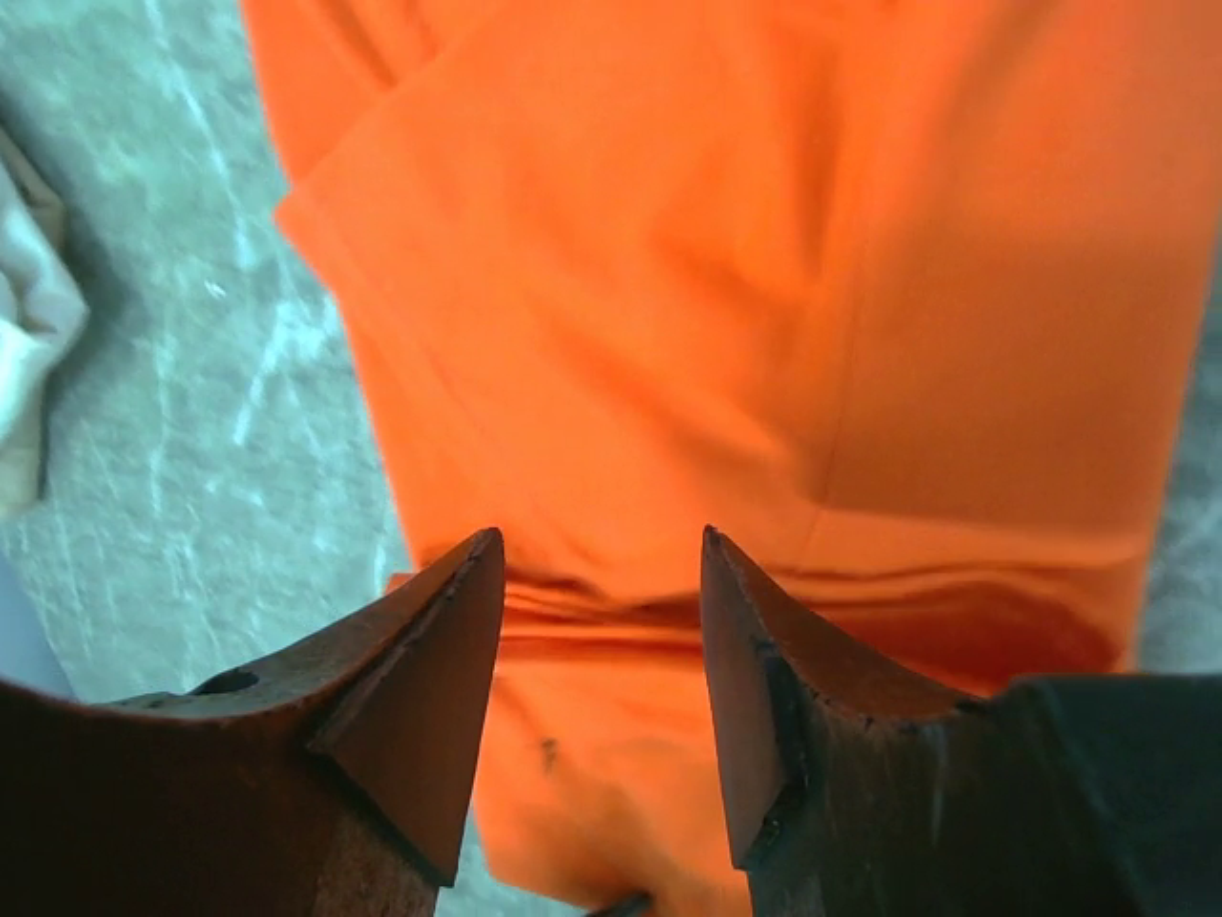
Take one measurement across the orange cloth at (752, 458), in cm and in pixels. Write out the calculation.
True size ~ 21.9 cm
Edges: (384, 458), (1167, 458)
Apparent size = 1167 - 384 = 783 px
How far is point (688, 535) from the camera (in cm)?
20.6
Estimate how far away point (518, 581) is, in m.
0.25
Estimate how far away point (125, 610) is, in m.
0.45
